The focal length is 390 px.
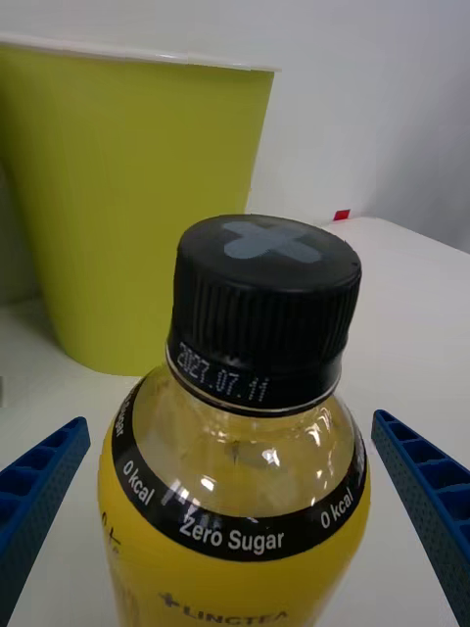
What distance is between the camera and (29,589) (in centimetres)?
19.1

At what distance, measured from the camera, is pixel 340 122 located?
22.30 inches

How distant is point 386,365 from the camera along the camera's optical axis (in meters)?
0.366

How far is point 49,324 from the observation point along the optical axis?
0.369 m

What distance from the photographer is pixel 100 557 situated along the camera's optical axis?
0.206 m

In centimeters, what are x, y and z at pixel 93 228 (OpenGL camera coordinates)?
(-8.8, 5.4, -24.0)

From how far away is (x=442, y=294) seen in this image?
0.498 metres

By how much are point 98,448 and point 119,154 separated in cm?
18.9

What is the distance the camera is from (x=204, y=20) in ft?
1.236

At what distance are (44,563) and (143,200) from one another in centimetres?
20.7

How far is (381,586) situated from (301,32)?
54.2cm

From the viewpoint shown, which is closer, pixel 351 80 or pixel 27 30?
pixel 27 30

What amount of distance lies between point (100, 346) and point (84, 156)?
0.485 feet

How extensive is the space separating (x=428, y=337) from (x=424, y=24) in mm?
474

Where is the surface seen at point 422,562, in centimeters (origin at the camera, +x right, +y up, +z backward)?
(10.9, -14.3, -22.0)

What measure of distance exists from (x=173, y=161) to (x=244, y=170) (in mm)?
62

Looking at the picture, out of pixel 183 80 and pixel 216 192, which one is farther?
pixel 216 192

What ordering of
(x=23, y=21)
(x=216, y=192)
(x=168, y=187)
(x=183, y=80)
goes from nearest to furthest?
(x=183, y=80) < (x=168, y=187) < (x=216, y=192) < (x=23, y=21)

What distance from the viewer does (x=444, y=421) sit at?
31.2 centimetres

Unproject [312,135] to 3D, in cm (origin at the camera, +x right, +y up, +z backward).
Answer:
(11.3, 25.7, -54.7)

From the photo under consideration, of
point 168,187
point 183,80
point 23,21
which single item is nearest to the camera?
point 183,80

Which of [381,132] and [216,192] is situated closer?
[216,192]

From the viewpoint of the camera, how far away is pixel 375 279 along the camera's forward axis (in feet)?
1.692
